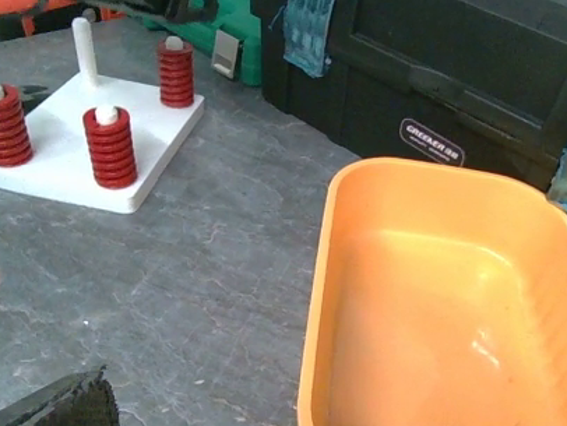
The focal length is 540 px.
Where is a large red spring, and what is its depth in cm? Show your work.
Position in the image: (175, 52)
Edge pixels: (174, 36), (178, 106)
Apparent span = sqrt((178 - 174)**2 + (106 - 36)**2) = 70 px
Physical span ~ 6.0 cm
Distance = focal length * physical span / apparent span = 540 * 6.0 / 70 = 46.3 cm
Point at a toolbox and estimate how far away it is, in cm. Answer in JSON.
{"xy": [429, 34], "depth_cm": 38.4}
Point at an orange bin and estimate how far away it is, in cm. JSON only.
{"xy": [462, 348], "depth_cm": 34.4}
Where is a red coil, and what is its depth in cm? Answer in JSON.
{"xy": [0, 122], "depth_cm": 36.5}
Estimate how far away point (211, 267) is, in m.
0.365
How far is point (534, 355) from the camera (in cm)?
34.6
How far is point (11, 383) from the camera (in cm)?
28.1
